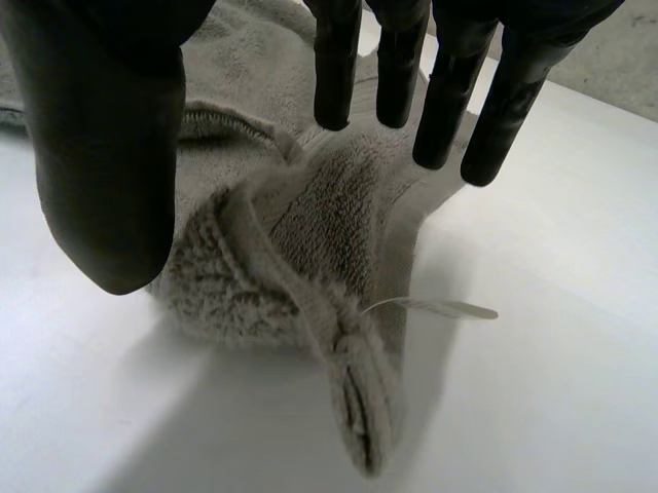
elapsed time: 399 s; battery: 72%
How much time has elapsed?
The elapsed time is 399 seconds.
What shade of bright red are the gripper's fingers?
The gripper's fingers are not red; they are black.
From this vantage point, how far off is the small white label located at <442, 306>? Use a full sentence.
The photo places the small white label located at <442, 306> at a depth of 30.6 cm.
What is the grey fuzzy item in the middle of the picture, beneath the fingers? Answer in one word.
Towel
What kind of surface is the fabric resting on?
A smooth white surface
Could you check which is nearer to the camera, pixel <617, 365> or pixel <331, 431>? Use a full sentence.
Looking at pixel <617, 365> and pixel <331, 431>, what sits nearer the lens is pixel <331, 431>.
